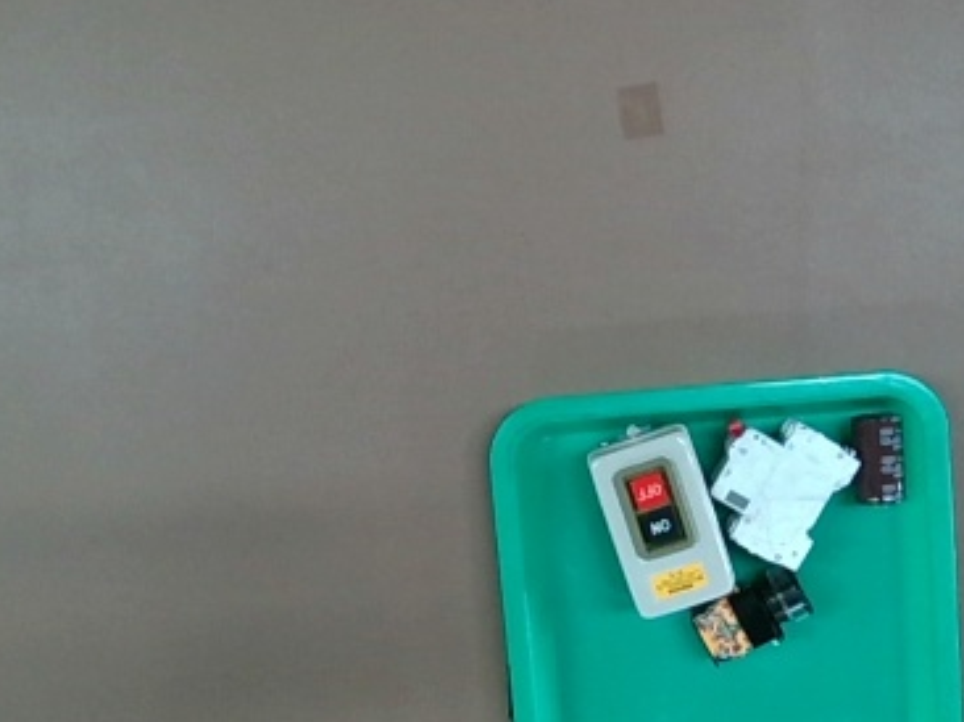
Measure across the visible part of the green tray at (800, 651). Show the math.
Real size ≈ 26.7 cm
Edges: (509, 674), (958, 640)
Apparent size = √((958 − 509)² + (674 − 640)²) = 450 px
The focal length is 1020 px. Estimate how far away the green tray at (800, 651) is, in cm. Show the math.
Distance = focal length × real size ÷ apparent size = 1020 × 26.7 ÷ 450 = 60.5 cm
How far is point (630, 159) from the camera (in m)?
0.59
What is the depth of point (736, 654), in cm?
59.5
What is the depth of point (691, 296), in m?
0.60
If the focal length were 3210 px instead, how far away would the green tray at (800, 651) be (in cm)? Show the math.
Distance = focal length × real size ÷ apparent size = 3210 × 26.7 ÷ 450 = 190.5 cm
